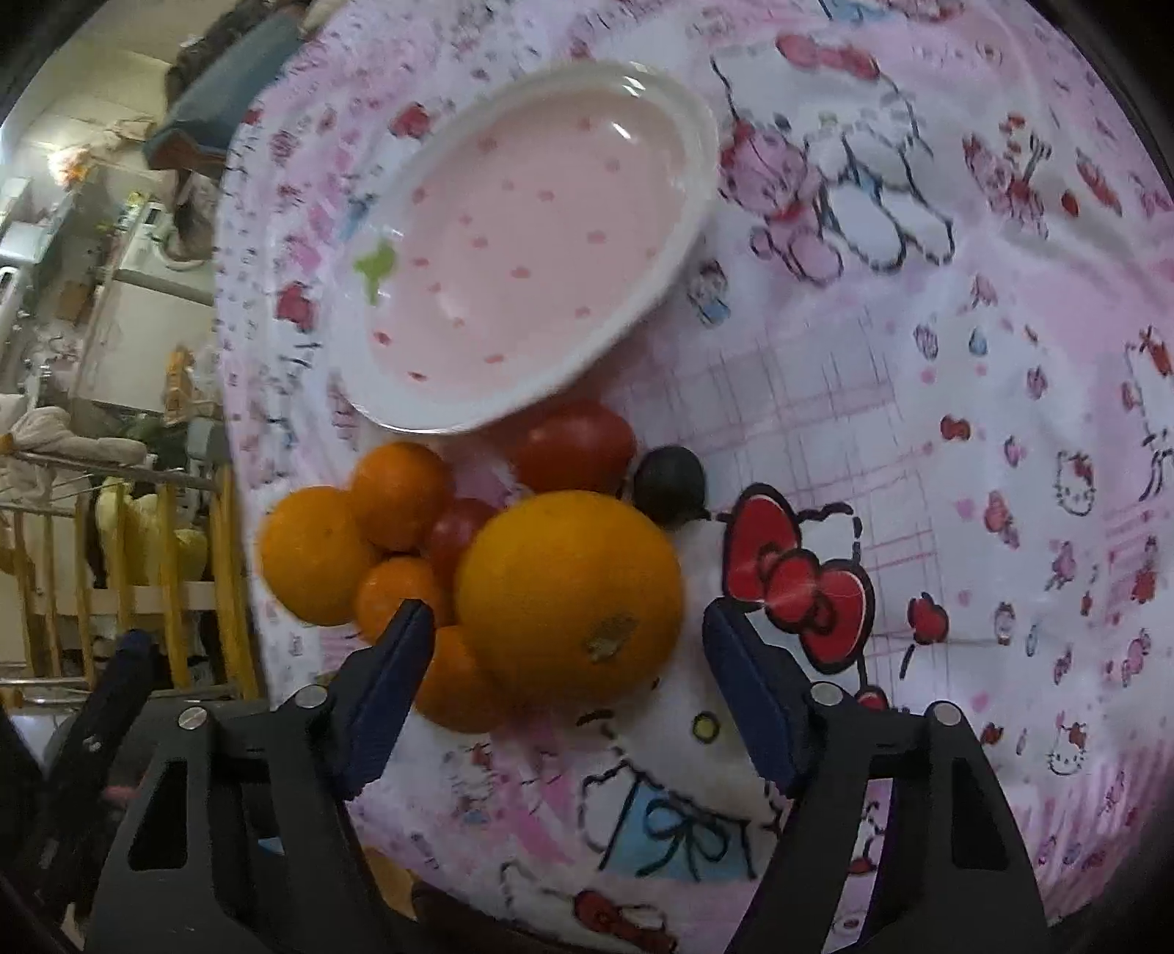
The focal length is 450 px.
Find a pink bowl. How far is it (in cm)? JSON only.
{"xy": [690, 221], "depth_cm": 11.6}
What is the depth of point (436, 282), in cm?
20.4
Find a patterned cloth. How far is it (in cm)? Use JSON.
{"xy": [954, 412], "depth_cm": 8.6}
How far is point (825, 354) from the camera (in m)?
0.109
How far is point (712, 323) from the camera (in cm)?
13.0
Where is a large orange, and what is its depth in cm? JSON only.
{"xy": [569, 599], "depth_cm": 10.0}
